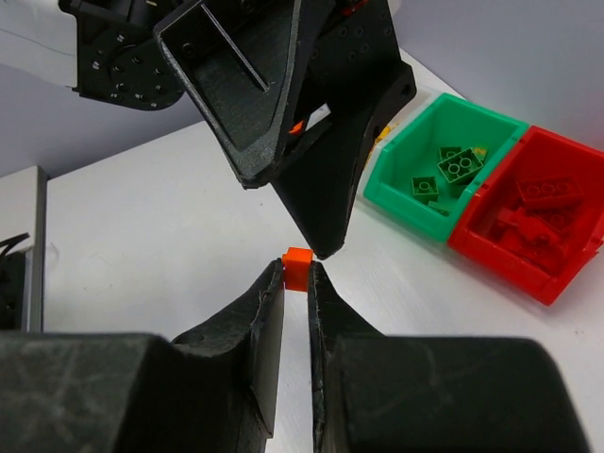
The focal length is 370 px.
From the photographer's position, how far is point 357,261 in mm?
459

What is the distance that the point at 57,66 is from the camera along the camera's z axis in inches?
8.77

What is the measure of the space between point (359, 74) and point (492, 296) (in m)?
0.32

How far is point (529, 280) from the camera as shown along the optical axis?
378mm

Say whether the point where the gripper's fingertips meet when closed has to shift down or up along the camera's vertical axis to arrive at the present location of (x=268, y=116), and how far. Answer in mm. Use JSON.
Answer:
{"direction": "up", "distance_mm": 55}

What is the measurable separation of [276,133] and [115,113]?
639mm

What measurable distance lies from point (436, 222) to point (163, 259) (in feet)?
1.17

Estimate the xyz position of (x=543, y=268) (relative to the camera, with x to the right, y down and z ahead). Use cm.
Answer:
(24.0, 4.5, 37.7)

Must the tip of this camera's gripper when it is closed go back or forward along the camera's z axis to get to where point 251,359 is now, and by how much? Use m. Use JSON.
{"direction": "back", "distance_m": 0.075}

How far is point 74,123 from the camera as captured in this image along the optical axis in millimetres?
627

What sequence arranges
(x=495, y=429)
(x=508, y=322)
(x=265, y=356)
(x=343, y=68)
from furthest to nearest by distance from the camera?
(x=508, y=322) > (x=343, y=68) > (x=265, y=356) > (x=495, y=429)

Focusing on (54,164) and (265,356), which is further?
(54,164)

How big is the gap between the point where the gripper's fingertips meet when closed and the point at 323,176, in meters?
0.05

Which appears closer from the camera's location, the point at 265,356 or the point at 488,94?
the point at 265,356

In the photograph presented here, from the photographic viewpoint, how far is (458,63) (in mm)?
599

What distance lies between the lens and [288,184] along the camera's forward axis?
179 mm

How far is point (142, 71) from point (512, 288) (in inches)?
16.36

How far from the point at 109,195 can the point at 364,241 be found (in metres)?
0.41

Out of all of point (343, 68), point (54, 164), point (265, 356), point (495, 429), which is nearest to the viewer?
point (495, 429)

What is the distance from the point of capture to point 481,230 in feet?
1.45

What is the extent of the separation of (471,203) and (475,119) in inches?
5.85

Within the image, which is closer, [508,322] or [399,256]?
[508,322]

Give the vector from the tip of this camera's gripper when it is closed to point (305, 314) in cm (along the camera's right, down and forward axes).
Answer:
(0.0, 8.5, 27.8)

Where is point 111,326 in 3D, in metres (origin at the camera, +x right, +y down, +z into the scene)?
(-0.243, 0.125, 0.452)

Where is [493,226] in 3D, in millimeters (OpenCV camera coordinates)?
(218, 2, 438)

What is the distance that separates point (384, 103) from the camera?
0.20 meters

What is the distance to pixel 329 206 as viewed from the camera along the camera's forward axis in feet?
0.56
